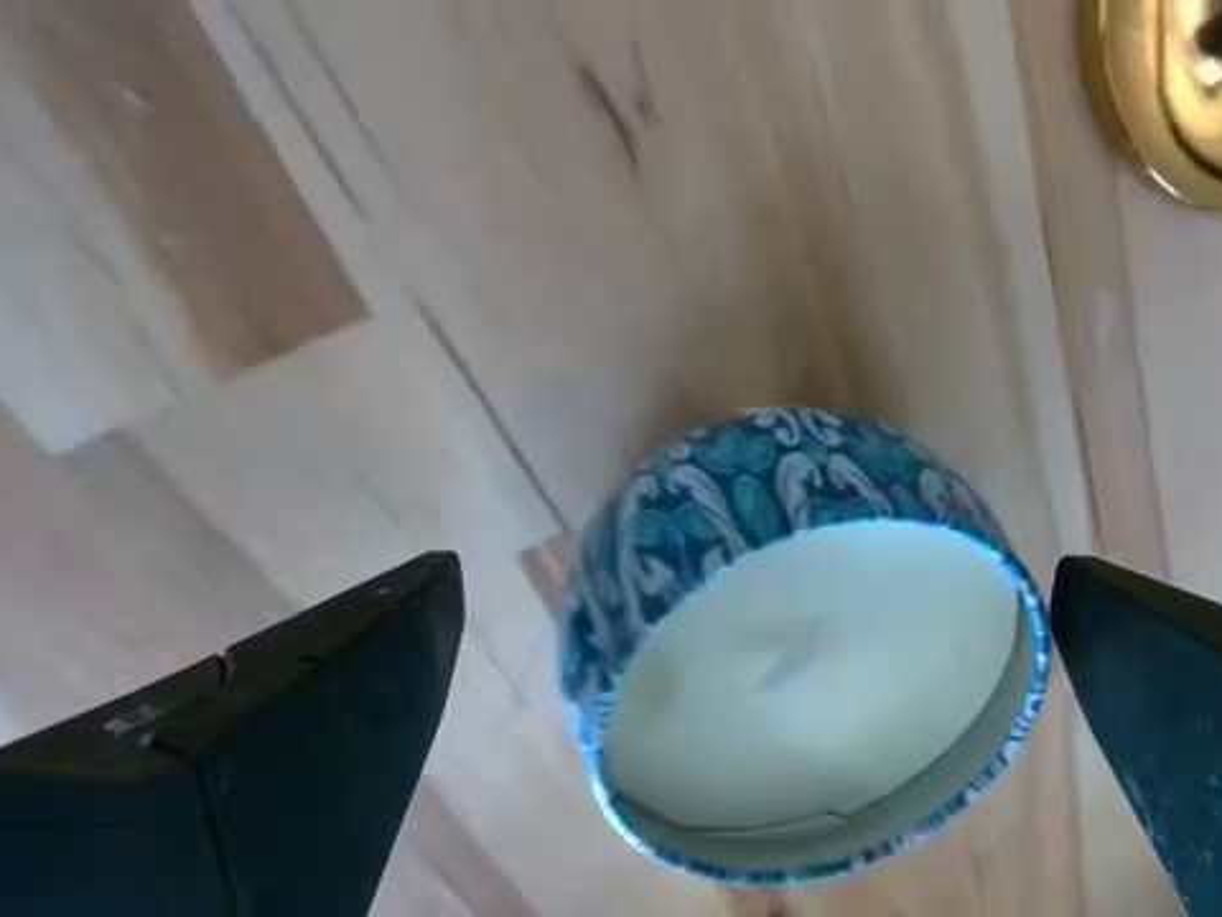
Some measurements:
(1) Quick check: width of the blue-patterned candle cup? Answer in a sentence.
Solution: The estimated width of the blue-patterned candle cup is 2.1 inches.
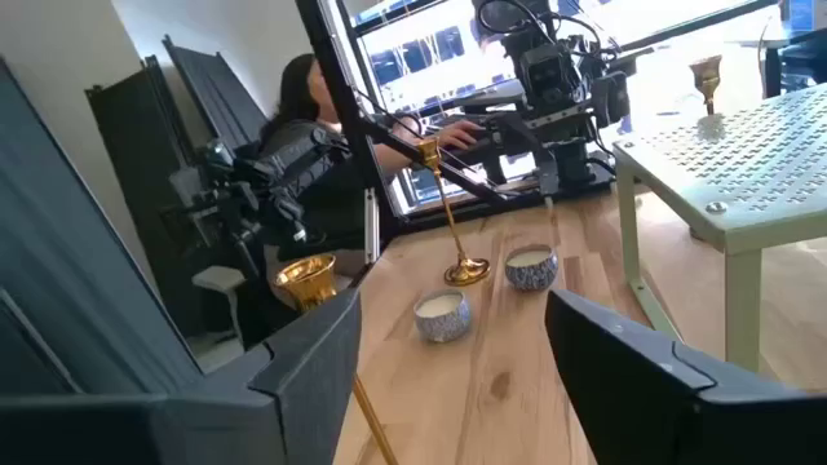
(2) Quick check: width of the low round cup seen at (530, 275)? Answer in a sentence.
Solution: The estimated width of the low round cup seen at (530, 275) is 2.3 inches.
